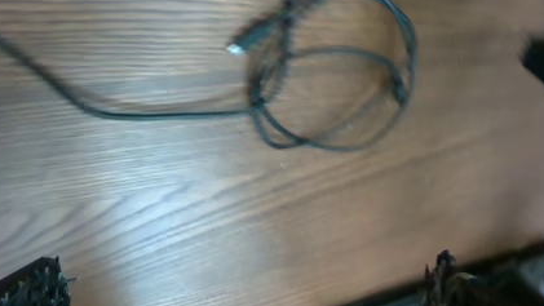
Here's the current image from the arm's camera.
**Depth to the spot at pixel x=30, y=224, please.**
29.2 cm.

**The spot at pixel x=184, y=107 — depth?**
29.8 cm.

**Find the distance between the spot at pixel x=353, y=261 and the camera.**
47.0 cm.

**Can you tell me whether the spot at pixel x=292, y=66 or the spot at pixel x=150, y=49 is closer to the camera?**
The spot at pixel x=150, y=49.

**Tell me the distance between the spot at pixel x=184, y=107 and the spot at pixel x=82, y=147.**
7.5 cm.

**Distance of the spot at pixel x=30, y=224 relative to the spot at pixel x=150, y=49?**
15.2 cm.

